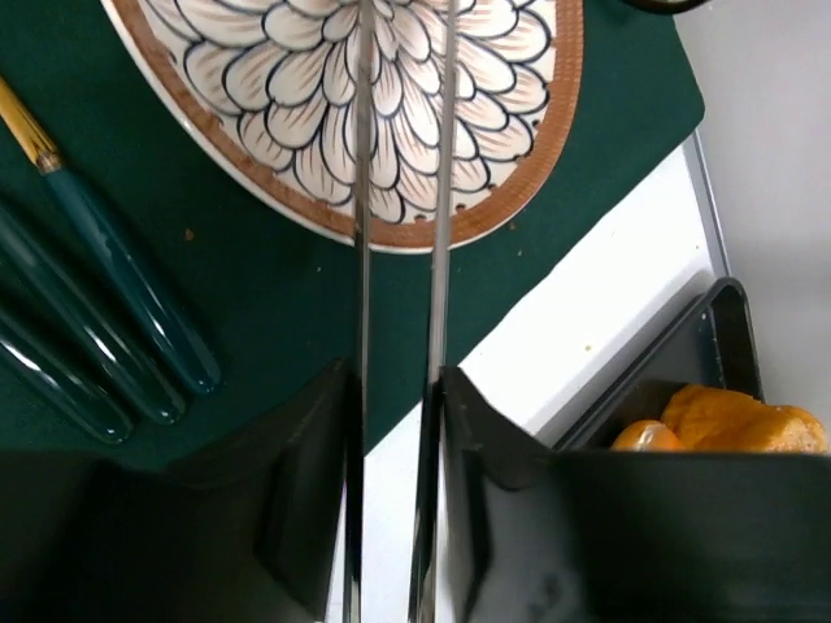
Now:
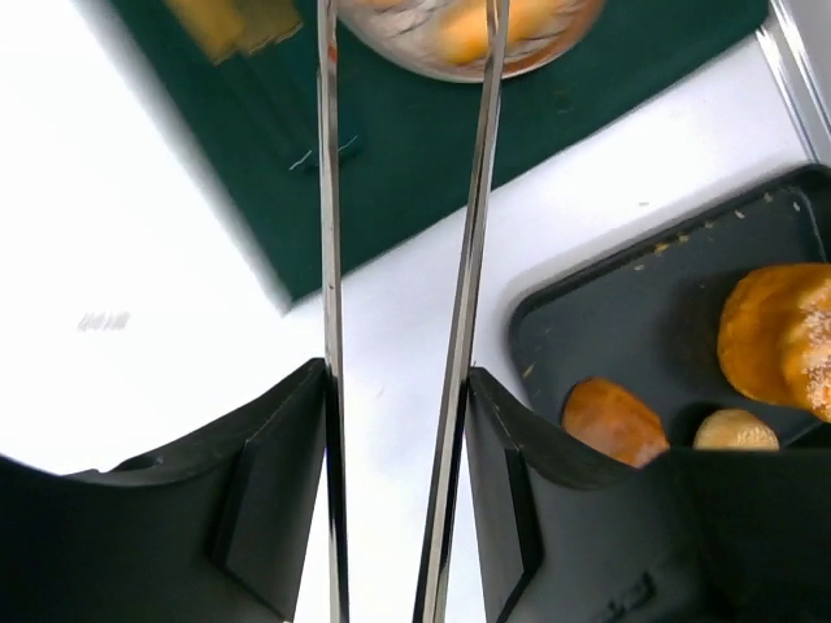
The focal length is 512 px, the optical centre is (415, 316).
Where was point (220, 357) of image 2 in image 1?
out of view
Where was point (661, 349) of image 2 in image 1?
hidden
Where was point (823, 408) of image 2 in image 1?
hidden
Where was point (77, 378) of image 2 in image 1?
out of view
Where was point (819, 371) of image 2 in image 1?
hidden
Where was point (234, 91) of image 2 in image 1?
out of view
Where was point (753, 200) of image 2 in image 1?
[676, 319]
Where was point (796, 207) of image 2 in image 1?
[703, 317]
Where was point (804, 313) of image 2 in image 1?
hidden
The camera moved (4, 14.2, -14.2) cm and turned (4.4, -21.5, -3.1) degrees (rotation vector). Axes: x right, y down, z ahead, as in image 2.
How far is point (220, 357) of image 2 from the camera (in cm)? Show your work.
In image 1: out of view, so can't triangulate
Depth by eye ≈ 32.2 cm
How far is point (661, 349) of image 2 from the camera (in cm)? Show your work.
In image 1: hidden, so can't triangulate
Depth by eye ≈ 40.8 cm
